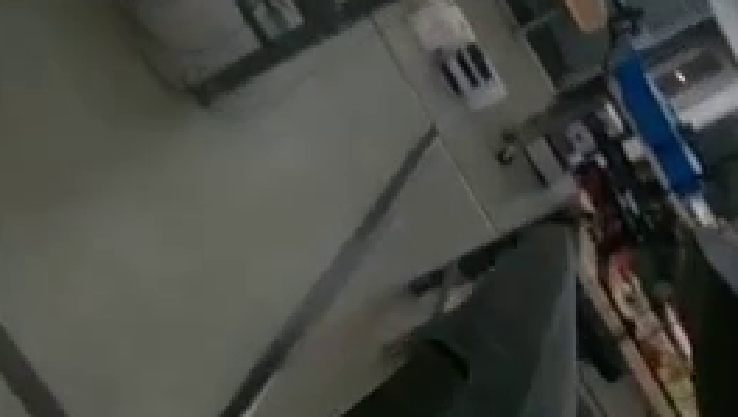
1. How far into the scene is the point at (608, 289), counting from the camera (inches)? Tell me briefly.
The point at (608, 289) is at a depth of 129.7 in.
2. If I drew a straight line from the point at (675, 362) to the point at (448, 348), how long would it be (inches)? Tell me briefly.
The distance from the point at (675, 362) to the point at (448, 348) is 135.1 in.
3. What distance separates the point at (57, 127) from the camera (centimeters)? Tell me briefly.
Along the camera's viewing axis, the point at (57, 127) is 249.8 cm out.
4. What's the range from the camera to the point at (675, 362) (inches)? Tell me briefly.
Measured from the camera, the point at (675, 362) is 128.8 in away.
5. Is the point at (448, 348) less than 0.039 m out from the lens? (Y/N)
N.
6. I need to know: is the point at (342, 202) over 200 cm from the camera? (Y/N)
Y.
